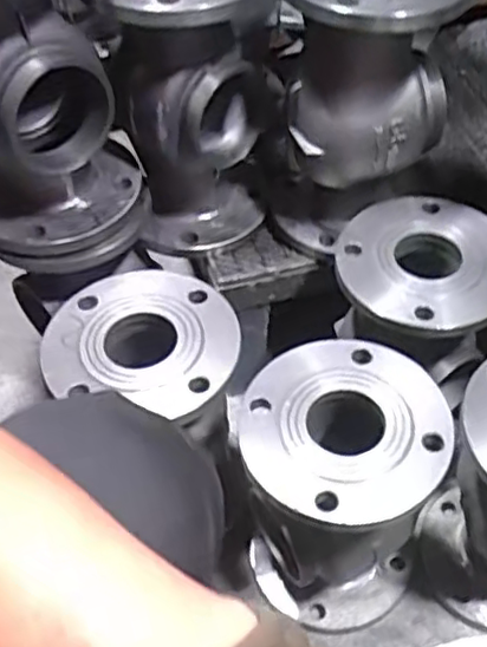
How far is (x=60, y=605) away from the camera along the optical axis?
0.872 ft

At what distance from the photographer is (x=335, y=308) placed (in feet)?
3.144

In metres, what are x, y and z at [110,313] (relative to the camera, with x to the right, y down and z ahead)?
(-0.119, -0.008, 0.689)

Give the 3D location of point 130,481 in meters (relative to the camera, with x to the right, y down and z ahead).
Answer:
(-0.055, 0.078, 0.367)

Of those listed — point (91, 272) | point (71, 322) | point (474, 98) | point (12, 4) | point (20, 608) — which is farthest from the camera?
point (474, 98)

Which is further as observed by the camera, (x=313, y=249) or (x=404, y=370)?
(x=313, y=249)

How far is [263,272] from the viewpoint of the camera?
32.46 inches

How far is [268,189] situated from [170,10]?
30.7 cm

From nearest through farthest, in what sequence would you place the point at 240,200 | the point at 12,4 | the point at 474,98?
the point at 12,4
the point at 240,200
the point at 474,98

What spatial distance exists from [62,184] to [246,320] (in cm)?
25.8

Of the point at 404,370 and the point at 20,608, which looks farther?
the point at 404,370

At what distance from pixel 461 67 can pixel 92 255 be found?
64.6cm

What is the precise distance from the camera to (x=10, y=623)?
0.844 feet

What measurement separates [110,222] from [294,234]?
8.25 inches

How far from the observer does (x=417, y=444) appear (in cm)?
59.5

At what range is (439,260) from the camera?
77.5cm

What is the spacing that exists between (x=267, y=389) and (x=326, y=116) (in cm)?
27.3

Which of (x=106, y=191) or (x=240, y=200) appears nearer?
(x=106, y=191)

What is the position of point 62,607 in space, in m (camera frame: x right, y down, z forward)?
(-0.065, 0.102, 0.265)

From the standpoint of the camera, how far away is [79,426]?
0.372 metres

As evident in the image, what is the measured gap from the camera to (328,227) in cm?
83.4

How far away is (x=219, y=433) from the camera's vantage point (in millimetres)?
752

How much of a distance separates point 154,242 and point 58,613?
60.3 centimetres
